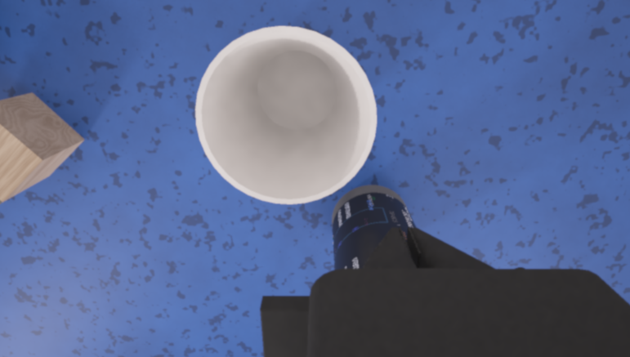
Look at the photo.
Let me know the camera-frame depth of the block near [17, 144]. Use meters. 0.248
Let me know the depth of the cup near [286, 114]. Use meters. 0.283
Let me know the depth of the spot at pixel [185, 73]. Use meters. 0.276
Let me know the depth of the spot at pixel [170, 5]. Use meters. 0.259
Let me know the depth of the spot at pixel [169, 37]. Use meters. 0.267
